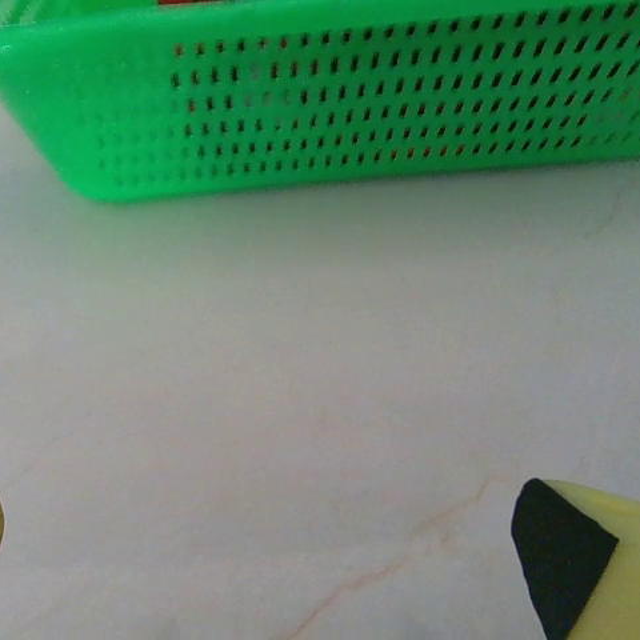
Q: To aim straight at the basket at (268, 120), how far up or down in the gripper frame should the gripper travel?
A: 2.0in up
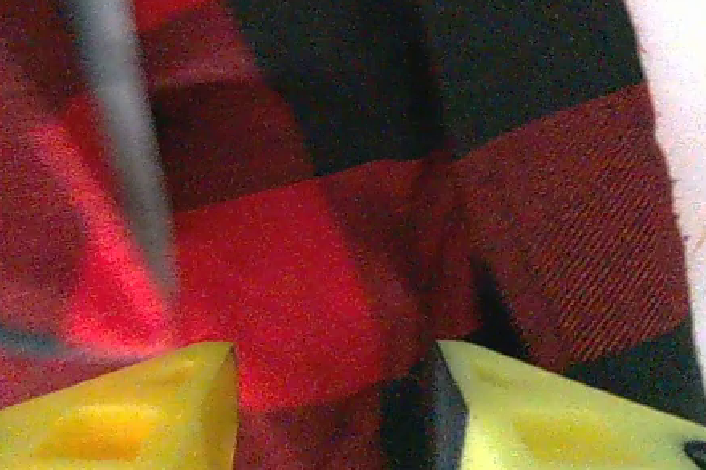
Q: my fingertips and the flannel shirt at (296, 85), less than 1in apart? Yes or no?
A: no
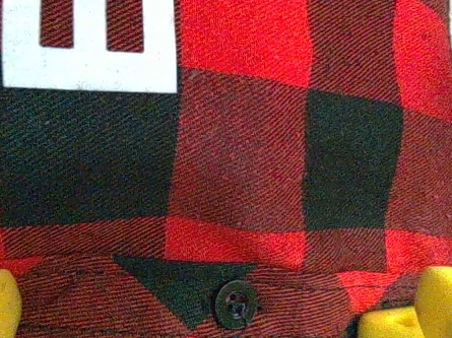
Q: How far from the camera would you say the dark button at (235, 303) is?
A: 4.2in
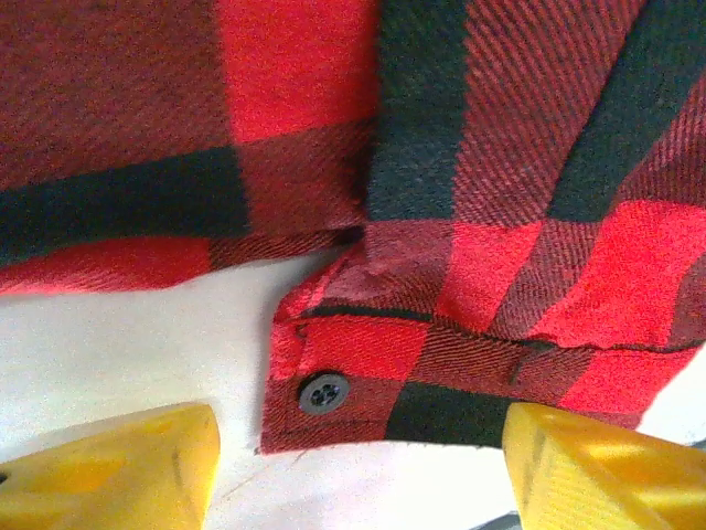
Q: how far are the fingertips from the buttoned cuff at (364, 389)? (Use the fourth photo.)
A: 0.4in
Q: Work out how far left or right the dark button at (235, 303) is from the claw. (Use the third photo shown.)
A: 0.2in right
